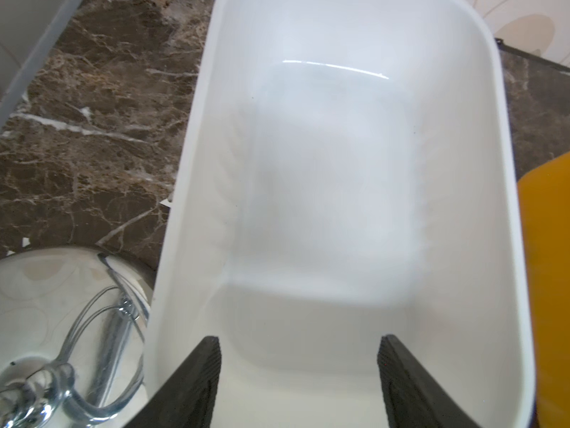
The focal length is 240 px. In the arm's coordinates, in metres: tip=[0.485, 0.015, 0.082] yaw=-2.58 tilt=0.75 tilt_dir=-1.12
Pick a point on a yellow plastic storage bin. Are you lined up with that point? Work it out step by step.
Yellow plastic storage bin: at (566, 202)
Spot straight below the gripper: (288, 323)
Error right in the image ~ 0.161 m
Error up in the image ~ 0.066 m
Image right, in the arm's axes = (cos(yaw), sin(yaw)) = (cos(-2.58), sin(-2.58)) = (-0.846, -0.533)
Image up, in the arm's axes = (-sin(yaw), cos(yaw)) = (0.533, -0.846)
Move = error right * image right + error up * image up = 0.161 * (-0.846, -0.533) + 0.066 * (0.533, -0.846) = (-0.101, -0.142) m
New position = tip + move = (0.485, 0.015) + (-0.101, -0.142) = (0.384, -0.127) m
Distance to move = sqrt((-0.101)**2 + (-0.142)**2) = 0.174 m
Lined up (within 0.02 m)? 0.174 >= 0.02, so no
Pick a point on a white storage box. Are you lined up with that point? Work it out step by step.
White storage box: at (342, 234)
Spot straight below the gripper: (288, 323)
Error right in the image ~ 0.039 m
Error up in the image ~ 0.057 m
Image right, in the arm's axes = (cos(yaw), sin(yaw)) = (cos(-2.58), sin(-2.58)) = (-0.846, -0.533)
Image up, in the arm's axes = (-sin(yaw), cos(yaw)) = (0.533, -0.846)
Move = error right * image right + error up * image up = 0.039 * (-0.846, -0.533) + 0.057 * (0.533, -0.846) = (-0.003, -0.069) m
New position = tip + move = (0.485, 0.015) + (-0.003, -0.069) = (0.482, -0.054) m
Distance to move = sqrt((-0.003)**2 + (-0.069)**2) = 0.069 m
Lined up (within 0.02 m)? 0.069 >= 0.02, so no
